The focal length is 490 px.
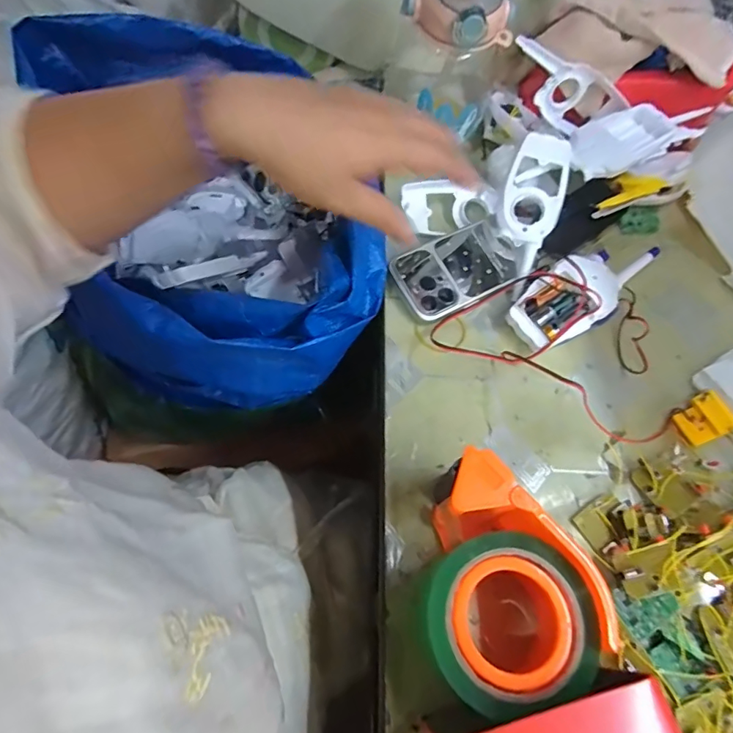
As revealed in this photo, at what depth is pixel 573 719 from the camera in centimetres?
24.4

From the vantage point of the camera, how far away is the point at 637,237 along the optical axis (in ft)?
1.71

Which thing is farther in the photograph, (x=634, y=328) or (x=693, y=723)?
(x=634, y=328)

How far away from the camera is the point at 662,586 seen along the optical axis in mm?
334

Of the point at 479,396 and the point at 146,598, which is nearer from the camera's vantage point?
the point at 146,598

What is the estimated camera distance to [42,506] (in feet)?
0.74

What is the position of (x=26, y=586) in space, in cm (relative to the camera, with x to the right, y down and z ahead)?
(-13.6, 8.8, 19.5)

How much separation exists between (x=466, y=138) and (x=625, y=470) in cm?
37.3

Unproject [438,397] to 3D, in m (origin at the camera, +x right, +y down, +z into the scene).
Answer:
(0.063, 0.027, 0.424)

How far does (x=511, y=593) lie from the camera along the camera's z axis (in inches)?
13.98

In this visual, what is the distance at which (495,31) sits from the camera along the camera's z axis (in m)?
0.44

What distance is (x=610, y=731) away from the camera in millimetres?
242

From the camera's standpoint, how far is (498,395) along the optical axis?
43.1 cm

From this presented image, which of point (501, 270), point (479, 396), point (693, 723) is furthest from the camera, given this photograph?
point (501, 270)

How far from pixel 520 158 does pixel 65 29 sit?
463 millimetres

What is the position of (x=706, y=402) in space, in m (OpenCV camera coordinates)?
(0.274, 0.029, 0.393)

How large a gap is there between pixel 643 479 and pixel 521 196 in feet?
0.91

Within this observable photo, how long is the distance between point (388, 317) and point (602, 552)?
25.8 cm

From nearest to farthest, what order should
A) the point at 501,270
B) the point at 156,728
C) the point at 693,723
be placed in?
the point at 156,728, the point at 693,723, the point at 501,270

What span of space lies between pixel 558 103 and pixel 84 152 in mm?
467

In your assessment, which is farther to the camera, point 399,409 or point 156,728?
point 399,409

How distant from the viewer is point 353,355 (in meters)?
0.76

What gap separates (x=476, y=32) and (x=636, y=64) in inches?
7.66
